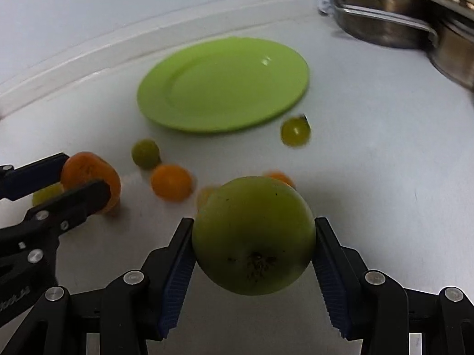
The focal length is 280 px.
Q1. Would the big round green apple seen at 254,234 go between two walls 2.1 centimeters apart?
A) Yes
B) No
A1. B

